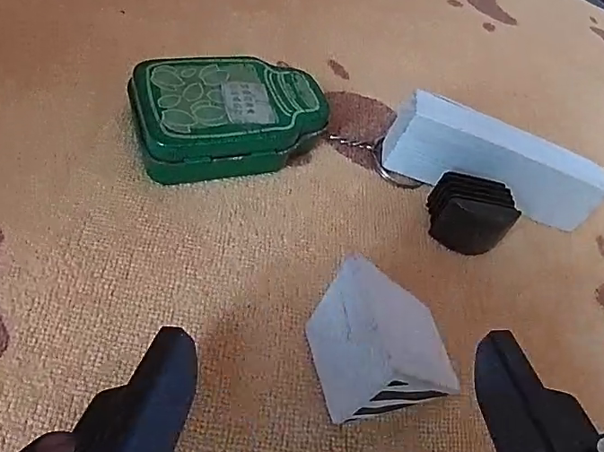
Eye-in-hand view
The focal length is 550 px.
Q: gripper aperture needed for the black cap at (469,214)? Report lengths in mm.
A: Looks like 30 mm.
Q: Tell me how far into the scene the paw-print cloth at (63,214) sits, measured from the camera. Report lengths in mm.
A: About 147 mm.
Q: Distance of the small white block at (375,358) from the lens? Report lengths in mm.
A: It's about 113 mm away.
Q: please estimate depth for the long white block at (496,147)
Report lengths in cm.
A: Roughly 19.1 cm from the viewpoint.
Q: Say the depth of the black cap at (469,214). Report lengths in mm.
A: Maybe 179 mm.
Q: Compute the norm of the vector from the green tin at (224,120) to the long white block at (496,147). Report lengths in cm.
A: The distance is about 9.5 cm.
